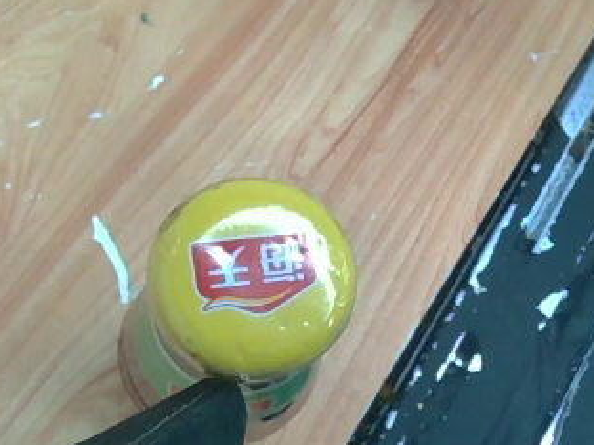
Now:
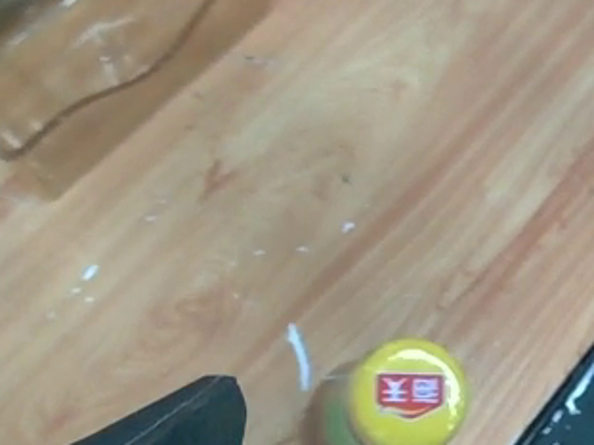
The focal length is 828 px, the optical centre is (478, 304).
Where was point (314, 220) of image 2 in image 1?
[107, 76]
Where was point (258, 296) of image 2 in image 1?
[41, 184]
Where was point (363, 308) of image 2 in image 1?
[192, 186]
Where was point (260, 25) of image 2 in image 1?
out of view
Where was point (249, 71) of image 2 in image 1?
out of view
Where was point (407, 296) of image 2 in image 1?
[250, 167]
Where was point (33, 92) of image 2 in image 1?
out of view
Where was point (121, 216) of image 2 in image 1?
out of view
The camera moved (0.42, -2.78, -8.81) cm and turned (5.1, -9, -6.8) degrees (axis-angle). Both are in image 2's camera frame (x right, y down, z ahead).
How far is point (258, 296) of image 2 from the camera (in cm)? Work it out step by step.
Same point in image 1: (41, 184)
Lens distortion: small
Corrected for the turn = (41, 184) rotated by (-5.1, 9, 6.8) degrees = (211, 224)
Disparity in y = 224 - 296 = -72 px
Pixels from centre = 224 - 304 = -80 px
Depth = (focal length * move down - pixels from centre * move ahead) / disparity = (828 * (-2.78) - (-80) * (-8.81)) / (-72) = (-2301.84 - 704.8) / (-72) = -3006.64 / (-72) = 41.8 cm
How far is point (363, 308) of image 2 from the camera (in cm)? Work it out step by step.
Same point in image 1: (192, 186)
Lens distortion: small
Corrected for the turn = (192, 186) rotated by (-5.1, 9, 6.8) degrees = (344, 240)
Disparity in y = 240 - 308 = -68 px
Pixels from centre = 240 - 304 = -64 px
Depth = (focal length * move down - pixels from centre * move ahead) / disparity = (828 * (-2.78) - (-64) * (-8.81)) / (-68) = (-2301.84 - 563.84) / (-68) = -2865.68 / (-68) = 42.1 cm
